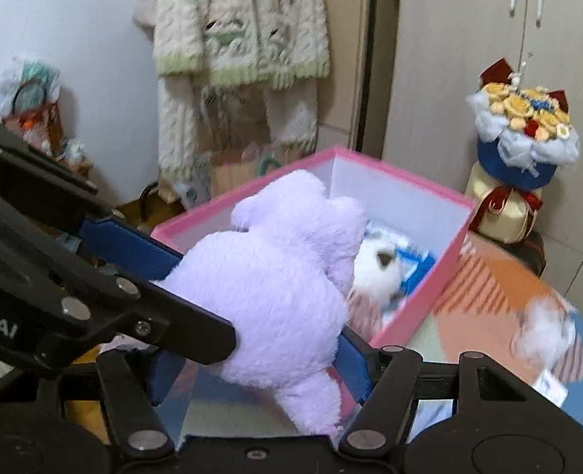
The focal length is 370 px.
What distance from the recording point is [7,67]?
94.5 centimetres

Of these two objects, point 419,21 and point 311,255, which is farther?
point 419,21

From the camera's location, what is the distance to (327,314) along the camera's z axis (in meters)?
0.13

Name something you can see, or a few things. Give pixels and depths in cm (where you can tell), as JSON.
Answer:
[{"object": "toy", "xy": [276, 291], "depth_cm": 13.1}, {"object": "white mesh puff", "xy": [542, 336]}, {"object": "cardigan", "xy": [241, 22], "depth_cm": 89.2}, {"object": "small white packet", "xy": [552, 388], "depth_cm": 28.3}]

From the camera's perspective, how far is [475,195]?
0.79 m

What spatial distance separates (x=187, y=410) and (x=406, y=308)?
19.9 cm

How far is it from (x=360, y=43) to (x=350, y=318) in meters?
1.06

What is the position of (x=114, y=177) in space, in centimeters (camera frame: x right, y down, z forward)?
(-79.6, -27.8, 152.4)

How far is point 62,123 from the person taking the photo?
4.031 ft

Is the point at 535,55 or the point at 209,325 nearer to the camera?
the point at 209,325

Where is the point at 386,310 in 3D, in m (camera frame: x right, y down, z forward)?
(0.098, 0.074, 0.367)

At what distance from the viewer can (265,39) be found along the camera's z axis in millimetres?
984

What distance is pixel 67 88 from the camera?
46.27 inches

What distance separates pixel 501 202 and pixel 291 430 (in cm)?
70.4

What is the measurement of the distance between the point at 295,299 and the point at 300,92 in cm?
120.9

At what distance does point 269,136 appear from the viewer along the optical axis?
1.43 meters

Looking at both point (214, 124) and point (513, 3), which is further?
point (214, 124)

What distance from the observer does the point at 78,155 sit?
3.478 ft
